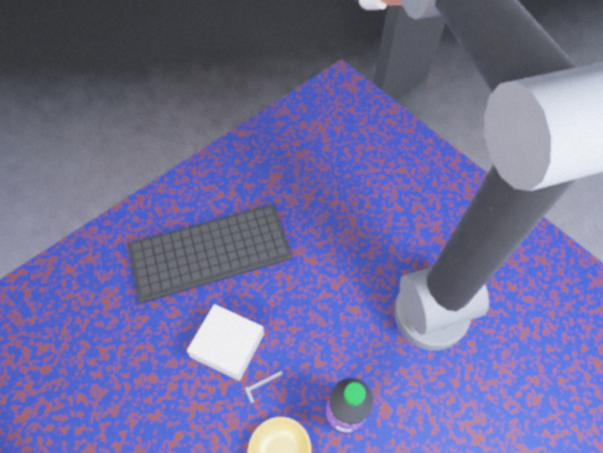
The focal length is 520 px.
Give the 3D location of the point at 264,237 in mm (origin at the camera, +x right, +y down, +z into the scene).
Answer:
(-74, 21, 1055)

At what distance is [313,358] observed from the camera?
3.137ft

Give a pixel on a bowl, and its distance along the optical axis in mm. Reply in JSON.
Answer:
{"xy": [279, 451], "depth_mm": 878}

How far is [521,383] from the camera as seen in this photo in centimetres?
94.0

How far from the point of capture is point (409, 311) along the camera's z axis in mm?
933

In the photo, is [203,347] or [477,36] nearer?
[477,36]

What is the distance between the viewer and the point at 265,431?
2.896 feet

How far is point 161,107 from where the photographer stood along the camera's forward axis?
232.2cm

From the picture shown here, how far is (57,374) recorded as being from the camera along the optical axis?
0.94 metres

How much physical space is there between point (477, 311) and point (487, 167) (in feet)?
4.83

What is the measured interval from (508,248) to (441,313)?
241mm

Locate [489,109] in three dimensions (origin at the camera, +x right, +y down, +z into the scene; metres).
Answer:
(0.192, -0.120, 0.520)

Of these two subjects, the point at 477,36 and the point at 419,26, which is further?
the point at 419,26

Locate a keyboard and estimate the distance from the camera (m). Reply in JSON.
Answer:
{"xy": [207, 253], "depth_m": 1.035}

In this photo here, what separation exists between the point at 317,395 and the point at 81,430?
1.296ft

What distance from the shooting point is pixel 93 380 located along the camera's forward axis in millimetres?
932

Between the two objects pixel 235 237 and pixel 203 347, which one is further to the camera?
pixel 235 237

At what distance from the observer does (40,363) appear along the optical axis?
94.5 cm

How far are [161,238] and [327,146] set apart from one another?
1.373ft

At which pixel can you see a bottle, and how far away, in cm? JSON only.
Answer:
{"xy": [348, 405], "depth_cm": 78.4}

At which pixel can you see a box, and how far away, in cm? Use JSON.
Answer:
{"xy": [225, 342], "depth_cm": 92.3}
